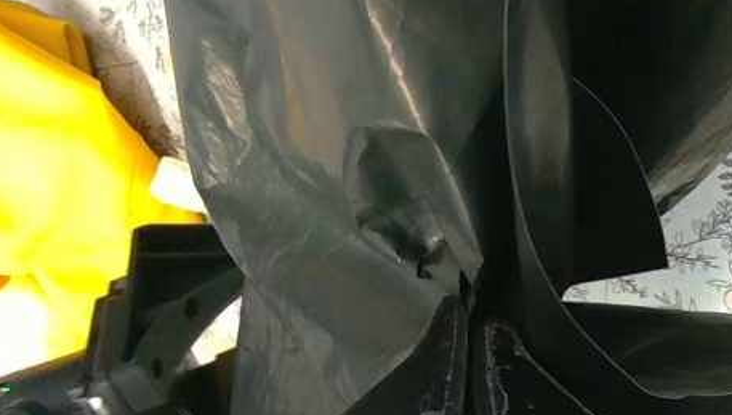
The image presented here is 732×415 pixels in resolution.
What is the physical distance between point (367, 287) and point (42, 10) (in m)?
0.494

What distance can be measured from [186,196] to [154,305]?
0.554 feet

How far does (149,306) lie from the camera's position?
0.954 feet

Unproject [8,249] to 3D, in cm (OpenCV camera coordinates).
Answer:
(-24.4, 2.9, 52.3)

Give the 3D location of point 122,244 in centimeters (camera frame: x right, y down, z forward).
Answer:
(-16.2, 2.5, 49.9)

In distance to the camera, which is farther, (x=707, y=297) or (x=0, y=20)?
(x=0, y=20)

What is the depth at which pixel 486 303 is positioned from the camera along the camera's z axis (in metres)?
0.134

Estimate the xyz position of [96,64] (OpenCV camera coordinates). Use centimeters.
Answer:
(-19.0, -10.2, 53.5)

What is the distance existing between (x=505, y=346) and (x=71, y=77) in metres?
0.423

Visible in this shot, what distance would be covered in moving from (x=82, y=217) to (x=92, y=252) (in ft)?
0.110

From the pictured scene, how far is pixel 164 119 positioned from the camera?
0.485 meters

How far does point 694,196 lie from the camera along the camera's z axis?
0.721 ft

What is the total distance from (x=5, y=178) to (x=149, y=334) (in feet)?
0.889

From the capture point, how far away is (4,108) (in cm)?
48.0

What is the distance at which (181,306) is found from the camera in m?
0.296

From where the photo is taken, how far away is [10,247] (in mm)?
520

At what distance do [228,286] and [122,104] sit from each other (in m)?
0.263

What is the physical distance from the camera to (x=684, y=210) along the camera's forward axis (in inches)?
8.84

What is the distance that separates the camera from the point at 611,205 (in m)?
0.143
